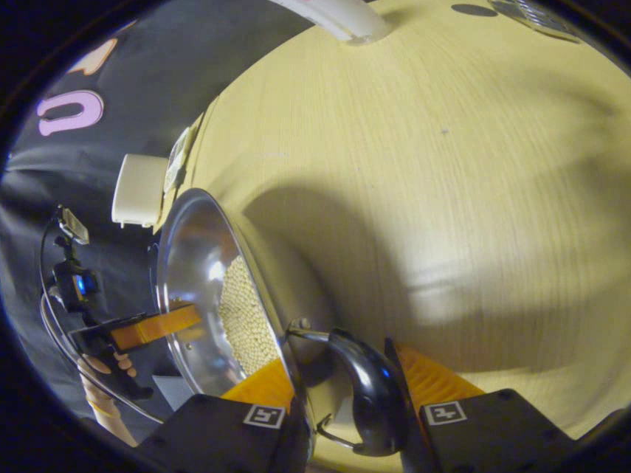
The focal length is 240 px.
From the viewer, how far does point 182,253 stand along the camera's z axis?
0.267 m

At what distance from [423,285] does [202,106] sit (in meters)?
0.646

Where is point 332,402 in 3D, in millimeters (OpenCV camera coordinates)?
(6, 110, 107)

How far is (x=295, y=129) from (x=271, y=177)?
6.1cm

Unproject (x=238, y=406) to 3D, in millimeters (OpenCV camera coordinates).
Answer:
(-32, 69, 62)

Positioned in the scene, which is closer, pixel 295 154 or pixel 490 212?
pixel 490 212

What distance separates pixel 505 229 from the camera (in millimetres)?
96

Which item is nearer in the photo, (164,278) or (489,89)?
(489,89)

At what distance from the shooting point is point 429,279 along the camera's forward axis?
123 mm

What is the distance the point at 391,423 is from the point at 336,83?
289 mm

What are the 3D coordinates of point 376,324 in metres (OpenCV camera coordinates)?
(0.039, 0.067, 0.144)

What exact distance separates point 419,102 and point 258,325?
0.268 metres

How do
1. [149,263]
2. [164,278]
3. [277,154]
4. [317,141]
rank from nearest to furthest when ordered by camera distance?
[317,141] < [277,154] < [164,278] < [149,263]

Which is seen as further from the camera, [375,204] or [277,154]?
[277,154]

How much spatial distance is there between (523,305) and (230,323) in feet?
0.972

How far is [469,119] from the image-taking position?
0.358ft

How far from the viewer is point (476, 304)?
4.04 inches

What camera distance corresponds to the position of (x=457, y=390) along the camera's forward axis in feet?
0.208

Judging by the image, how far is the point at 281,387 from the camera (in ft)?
0.283

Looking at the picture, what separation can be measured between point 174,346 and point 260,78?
0.477 meters

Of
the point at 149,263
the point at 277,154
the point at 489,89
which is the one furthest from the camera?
the point at 149,263

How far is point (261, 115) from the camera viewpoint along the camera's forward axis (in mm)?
268

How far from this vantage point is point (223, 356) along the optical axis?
10.63 inches
